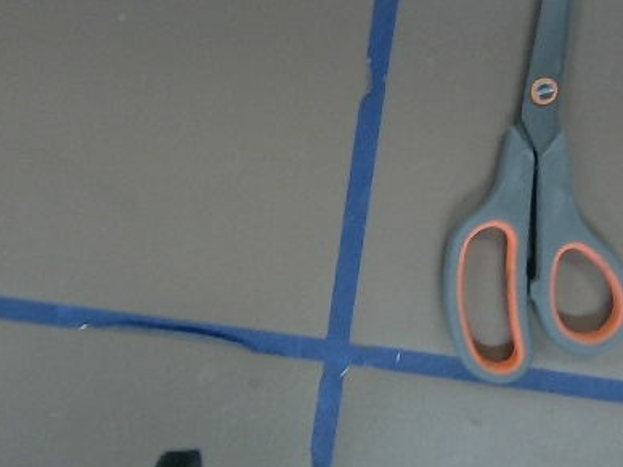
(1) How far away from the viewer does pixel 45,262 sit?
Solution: Roughly 324 mm
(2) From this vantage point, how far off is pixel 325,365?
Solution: Roughly 323 mm
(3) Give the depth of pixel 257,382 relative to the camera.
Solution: Roughly 326 mm
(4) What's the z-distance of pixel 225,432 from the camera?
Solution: Roughly 331 mm
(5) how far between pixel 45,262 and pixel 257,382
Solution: Roughly 103 mm
